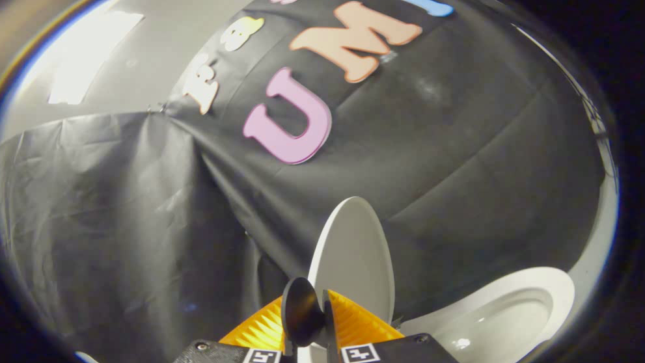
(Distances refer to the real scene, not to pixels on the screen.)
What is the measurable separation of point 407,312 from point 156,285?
723 millimetres

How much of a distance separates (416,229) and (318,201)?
0.913ft

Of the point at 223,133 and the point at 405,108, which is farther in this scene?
the point at 223,133

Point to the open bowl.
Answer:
(548, 296)

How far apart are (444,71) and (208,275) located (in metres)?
0.805

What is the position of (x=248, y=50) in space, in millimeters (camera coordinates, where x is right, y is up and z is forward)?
(-281, 606, 629)

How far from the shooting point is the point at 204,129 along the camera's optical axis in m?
0.740

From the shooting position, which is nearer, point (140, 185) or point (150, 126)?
point (140, 185)

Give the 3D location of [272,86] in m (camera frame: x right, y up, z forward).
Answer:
(-0.156, 0.356, 0.597)

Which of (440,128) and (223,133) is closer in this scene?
(440,128)

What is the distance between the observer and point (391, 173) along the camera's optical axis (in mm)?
485

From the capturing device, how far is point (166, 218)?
1.493ft

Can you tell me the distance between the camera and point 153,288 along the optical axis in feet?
1.000

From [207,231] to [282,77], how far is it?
567 mm

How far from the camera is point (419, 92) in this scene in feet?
1.386

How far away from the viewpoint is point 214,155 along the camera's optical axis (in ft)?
2.210

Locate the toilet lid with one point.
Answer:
[354, 258]

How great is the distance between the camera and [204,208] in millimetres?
524

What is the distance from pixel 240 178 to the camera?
64.0cm
